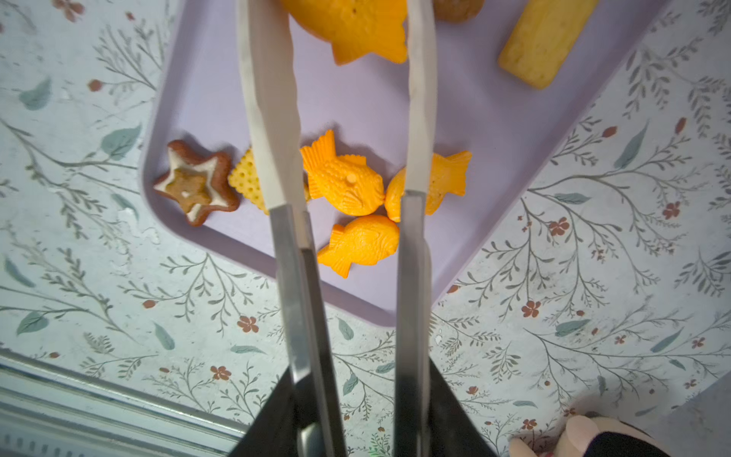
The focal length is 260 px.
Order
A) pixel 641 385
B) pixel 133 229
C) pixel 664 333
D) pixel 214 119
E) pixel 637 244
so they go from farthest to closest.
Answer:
1. pixel 641 385
2. pixel 664 333
3. pixel 637 244
4. pixel 133 229
5. pixel 214 119

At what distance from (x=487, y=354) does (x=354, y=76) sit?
0.850ft

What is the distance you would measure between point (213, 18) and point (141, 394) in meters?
0.31

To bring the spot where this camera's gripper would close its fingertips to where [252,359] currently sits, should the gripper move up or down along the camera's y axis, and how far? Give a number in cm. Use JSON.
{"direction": "down", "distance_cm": 6.7}

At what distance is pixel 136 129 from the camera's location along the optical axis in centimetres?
16.0

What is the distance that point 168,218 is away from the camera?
16.9cm

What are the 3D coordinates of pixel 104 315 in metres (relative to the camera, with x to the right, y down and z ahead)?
(-0.213, 0.070, 0.209)

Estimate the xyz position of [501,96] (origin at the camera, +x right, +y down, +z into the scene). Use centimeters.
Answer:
(9.0, -7.7, 16.5)

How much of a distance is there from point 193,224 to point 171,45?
9.7 cm

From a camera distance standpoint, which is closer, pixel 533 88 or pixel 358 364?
pixel 533 88

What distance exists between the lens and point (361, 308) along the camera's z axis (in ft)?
0.69

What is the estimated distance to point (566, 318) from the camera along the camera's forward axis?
240 millimetres

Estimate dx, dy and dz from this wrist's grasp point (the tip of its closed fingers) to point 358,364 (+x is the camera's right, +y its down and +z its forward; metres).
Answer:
(-0.005, 0.077, 0.152)

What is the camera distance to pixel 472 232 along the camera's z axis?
0.20 metres

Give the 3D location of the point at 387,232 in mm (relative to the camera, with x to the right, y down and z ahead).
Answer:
(17, 5, 174)

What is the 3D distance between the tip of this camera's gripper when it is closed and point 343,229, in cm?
9.8

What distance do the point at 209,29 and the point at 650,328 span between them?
1.414 ft

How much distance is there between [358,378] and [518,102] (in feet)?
0.84

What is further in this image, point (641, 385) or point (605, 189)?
point (641, 385)

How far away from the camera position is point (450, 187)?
0.562 ft

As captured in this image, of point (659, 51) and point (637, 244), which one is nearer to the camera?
point (659, 51)

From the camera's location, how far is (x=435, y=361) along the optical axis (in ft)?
0.83

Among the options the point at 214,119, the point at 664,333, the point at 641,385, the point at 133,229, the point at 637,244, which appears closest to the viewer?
the point at 214,119

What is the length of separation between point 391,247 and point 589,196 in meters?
0.16

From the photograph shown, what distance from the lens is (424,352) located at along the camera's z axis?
0.06 metres

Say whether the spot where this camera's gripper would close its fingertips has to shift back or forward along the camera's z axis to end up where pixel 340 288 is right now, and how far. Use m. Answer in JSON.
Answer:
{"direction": "forward", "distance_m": 0.115}

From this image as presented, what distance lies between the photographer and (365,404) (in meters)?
0.27
